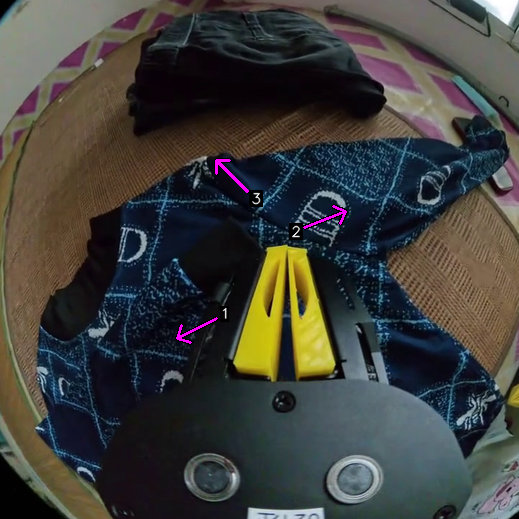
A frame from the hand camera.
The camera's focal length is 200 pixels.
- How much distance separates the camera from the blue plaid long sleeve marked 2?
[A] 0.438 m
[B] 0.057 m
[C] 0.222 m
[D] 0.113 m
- [C]
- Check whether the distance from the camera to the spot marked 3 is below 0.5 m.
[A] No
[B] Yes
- [B]
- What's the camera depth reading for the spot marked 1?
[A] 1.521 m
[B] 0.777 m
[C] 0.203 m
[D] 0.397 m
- [C]
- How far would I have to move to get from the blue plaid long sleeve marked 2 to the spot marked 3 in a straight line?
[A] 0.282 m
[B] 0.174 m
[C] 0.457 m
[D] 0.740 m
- [B]
